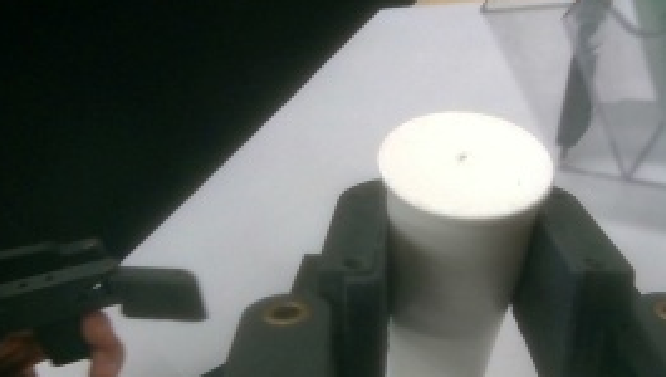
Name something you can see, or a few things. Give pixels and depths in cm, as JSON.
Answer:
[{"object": "white tube", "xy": [453, 262], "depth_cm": 8.3}]

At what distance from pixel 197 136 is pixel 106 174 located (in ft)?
0.662

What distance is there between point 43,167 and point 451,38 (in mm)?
922

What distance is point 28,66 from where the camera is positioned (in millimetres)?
1083

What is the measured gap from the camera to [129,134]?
1.192 meters

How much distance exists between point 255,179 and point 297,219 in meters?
0.096

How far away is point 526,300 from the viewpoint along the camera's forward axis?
0.285 feet

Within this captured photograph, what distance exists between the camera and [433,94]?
41.3 centimetres

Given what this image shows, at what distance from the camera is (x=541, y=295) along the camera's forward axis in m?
0.080

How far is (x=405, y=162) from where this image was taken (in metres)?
0.086

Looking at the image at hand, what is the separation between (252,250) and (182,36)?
946 millimetres

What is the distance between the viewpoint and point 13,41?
106.6 cm

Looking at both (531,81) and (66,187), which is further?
(66,187)

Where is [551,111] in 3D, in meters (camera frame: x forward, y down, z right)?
(0.252, -0.037, 0.106)

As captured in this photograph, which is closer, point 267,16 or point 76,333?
point 76,333

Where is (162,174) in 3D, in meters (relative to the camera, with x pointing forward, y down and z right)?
(1.237, -0.030, -0.364)

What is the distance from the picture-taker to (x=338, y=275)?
7.0cm
